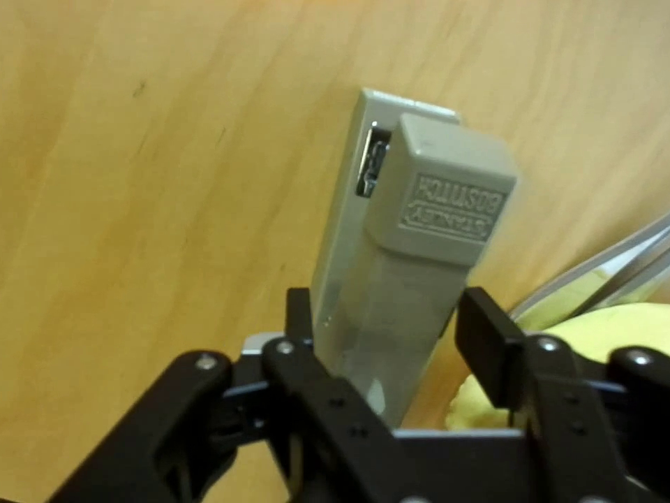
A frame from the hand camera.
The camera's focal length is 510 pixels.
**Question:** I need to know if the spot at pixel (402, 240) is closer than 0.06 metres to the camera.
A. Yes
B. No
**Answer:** B

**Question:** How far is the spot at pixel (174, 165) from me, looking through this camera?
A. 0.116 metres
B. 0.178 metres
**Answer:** B

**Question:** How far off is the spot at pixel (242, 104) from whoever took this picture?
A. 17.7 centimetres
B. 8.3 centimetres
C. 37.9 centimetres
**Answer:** A

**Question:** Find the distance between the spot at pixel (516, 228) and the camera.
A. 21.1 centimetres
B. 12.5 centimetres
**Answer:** A

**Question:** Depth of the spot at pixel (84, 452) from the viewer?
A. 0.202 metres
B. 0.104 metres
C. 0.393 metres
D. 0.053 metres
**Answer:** A

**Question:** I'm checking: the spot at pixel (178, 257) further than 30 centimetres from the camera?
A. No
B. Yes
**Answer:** A

